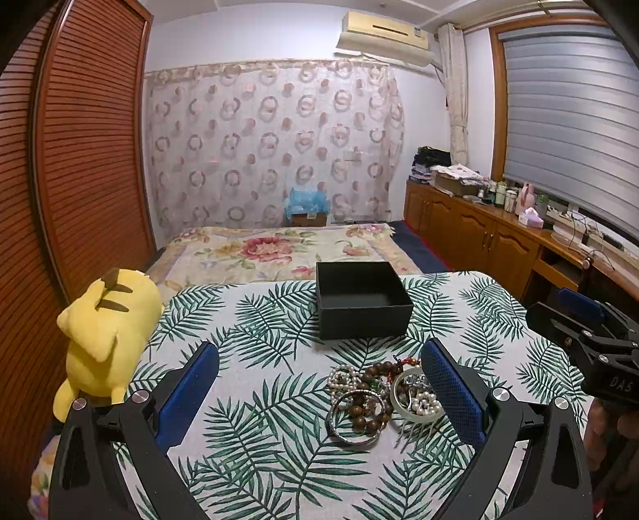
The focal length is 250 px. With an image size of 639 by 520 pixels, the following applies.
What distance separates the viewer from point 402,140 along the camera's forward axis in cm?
210.8

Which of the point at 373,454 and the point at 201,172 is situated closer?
the point at 373,454

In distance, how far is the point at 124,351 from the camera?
41.7cm

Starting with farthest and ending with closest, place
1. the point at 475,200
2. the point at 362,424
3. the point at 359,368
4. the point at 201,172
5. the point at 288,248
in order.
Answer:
1. the point at 201,172
2. the point at 475,200
3. the point at 288,248
4. the point at 359,368
5. the point at 362,424

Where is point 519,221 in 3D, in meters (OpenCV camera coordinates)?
(1.230, -0.253, 1.182)

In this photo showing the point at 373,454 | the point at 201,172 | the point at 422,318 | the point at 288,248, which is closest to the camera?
the point at 373,454

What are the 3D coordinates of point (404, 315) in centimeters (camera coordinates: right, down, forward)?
(11.7, 7.4, 32.4)

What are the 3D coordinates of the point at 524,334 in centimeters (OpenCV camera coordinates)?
(36.3, 12.7, 32.1)

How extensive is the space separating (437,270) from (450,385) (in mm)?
1156

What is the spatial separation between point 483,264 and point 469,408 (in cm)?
170.3

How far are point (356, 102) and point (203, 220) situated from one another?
1728mm

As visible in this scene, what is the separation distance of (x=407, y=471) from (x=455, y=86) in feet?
8.460

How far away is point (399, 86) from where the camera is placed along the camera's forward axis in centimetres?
187.9

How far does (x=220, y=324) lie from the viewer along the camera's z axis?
36.1cm

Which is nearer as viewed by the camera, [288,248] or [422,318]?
[422,318]

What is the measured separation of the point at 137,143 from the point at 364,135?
70.97 inches

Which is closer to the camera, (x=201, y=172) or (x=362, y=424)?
(x=362, y=424)

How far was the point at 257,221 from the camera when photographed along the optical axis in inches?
87.26

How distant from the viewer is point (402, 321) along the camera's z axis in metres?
0.330

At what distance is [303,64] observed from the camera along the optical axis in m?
1.687

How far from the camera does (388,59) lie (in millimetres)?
1738

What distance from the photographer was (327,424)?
22.3 centimetres

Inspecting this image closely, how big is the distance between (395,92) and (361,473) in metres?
2.546
